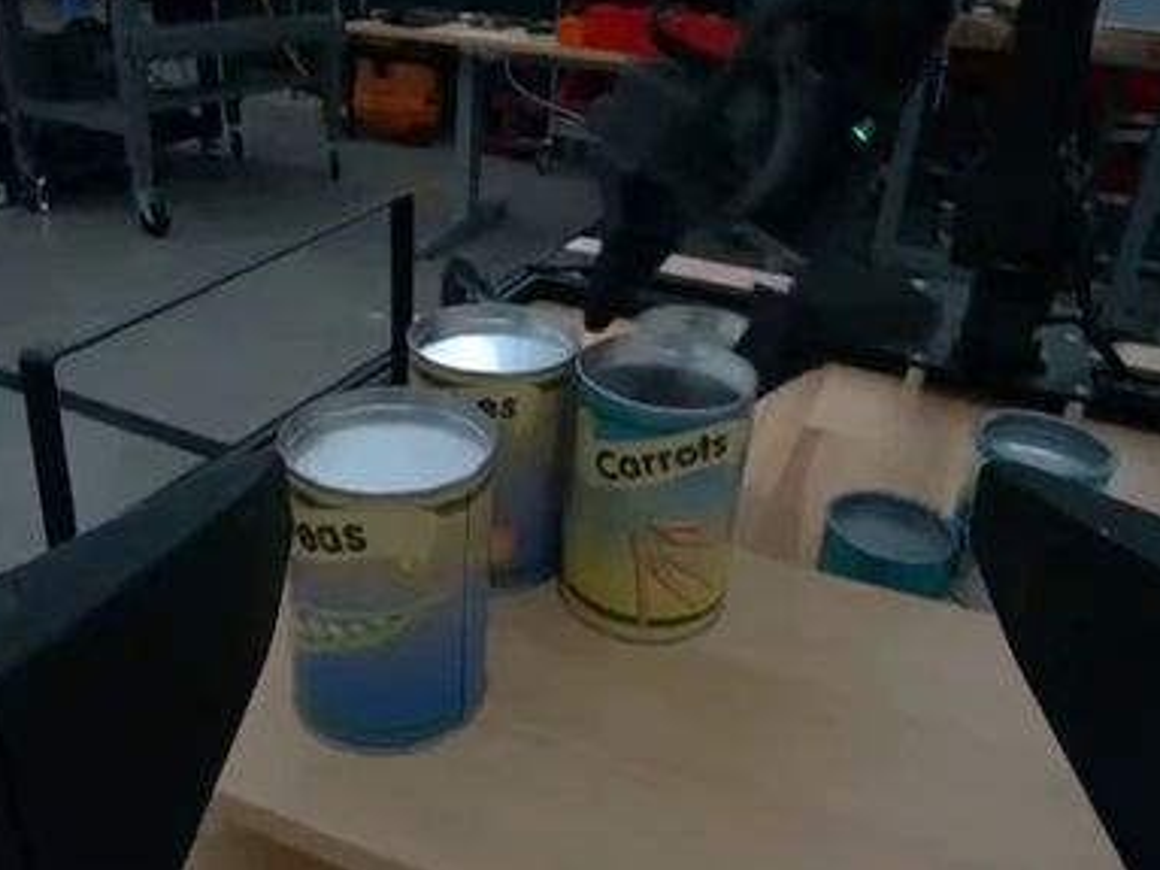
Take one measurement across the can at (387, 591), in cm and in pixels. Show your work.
Actual size ~ 11.7 cm
Edges: (387, 389), (387, 750)
Size in pixels = 750 - 389 = 361 px
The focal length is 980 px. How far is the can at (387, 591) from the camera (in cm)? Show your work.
Distance from the camera = focal length * actual size / size in pixels = 980 * 11.7 / 361 = 31.8 cm
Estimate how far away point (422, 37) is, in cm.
332.0
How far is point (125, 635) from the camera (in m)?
0.072
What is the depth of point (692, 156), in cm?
36.8
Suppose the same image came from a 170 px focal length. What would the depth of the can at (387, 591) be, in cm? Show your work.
Distance from the camera = focal length * actual size / size in pixels = 170 * 11.7 / 361 = 5.5 cm
